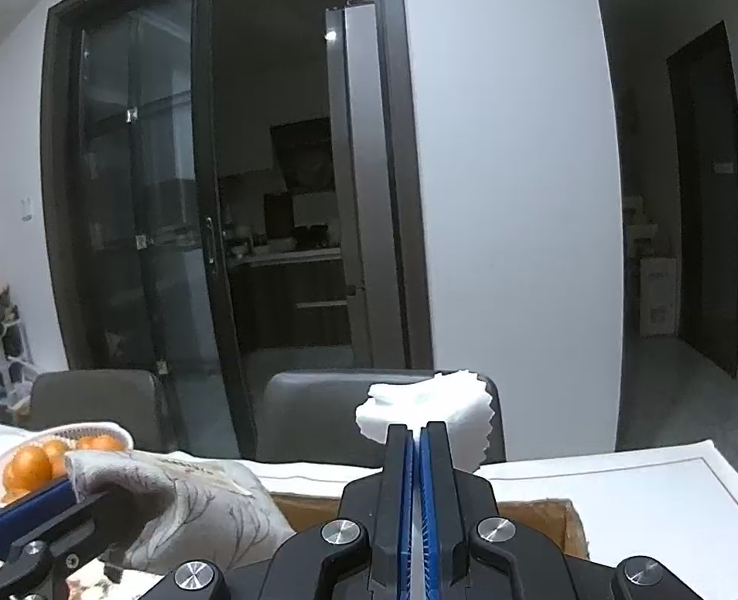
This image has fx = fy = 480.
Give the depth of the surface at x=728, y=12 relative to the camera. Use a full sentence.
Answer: Along the camera's viewing axis, the surface at x=728, y=12 is 165.3cm out.
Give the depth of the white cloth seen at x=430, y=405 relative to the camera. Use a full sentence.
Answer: Along the camera's viewing axis, the white cloth seen at x=430, y=405 is 14.1cm out.
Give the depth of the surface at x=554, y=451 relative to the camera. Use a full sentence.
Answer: Along the camera's viewing axis, the surface at x=554, y=451 is 140.1cm out.
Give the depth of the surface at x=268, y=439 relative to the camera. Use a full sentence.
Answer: Along the camera's viewing axis, the surface at x=268, y=439 is 70.0cm out.
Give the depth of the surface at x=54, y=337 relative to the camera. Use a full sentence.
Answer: Along the camera's viewing axis, the surface at x=54, y=337 is 176.0cm out.
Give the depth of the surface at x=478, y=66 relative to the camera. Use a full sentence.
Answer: Along the camera's viewing axis, the surface at x=478, y=66 is 122.2cm out.
